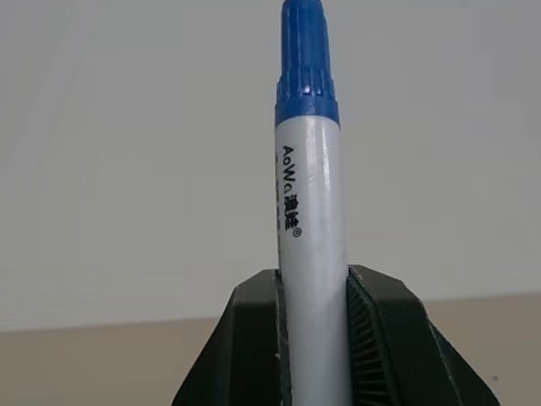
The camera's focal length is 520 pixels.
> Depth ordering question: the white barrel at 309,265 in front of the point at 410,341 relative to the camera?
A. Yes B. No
B
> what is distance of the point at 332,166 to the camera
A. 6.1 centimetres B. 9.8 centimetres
B
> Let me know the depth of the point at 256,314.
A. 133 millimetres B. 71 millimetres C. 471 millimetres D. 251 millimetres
B
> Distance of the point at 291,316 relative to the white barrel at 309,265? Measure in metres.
0.009 metres
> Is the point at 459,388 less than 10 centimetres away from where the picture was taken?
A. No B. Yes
B
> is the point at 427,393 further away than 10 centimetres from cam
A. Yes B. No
B
